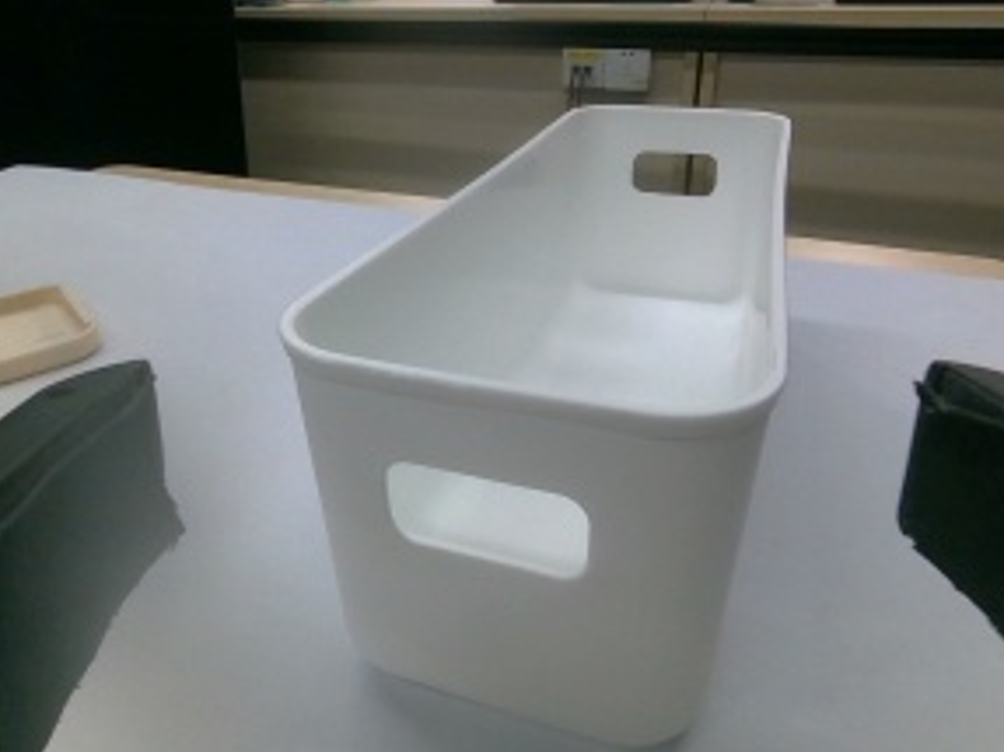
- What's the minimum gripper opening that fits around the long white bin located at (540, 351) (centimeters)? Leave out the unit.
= 8.8
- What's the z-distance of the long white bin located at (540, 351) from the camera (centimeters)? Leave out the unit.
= 34.2
